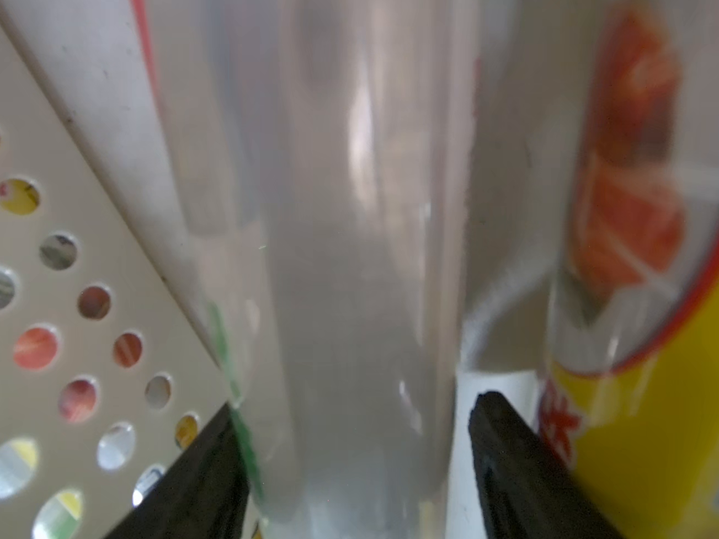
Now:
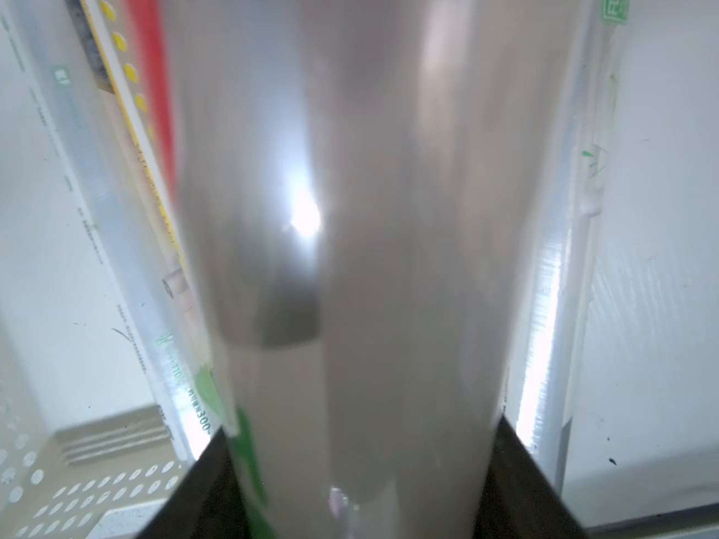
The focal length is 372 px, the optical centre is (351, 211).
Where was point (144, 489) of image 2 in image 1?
out of view
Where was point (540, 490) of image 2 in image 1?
on the gripper
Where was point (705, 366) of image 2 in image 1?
out of view
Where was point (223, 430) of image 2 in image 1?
on the gripper
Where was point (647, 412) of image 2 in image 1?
out of view
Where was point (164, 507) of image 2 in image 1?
on the gripper
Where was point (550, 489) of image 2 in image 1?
on the gripper
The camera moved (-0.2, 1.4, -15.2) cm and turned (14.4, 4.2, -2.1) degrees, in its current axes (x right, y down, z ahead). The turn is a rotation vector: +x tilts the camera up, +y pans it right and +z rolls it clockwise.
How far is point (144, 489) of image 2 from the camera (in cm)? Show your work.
In image 1: out of view, so can't triangulate
Estimated depth: about 26.1 cm
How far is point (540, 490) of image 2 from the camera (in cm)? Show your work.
In image 1: it moves with the camera, so can't triangulate
Estimated depth: about 6.7 cm
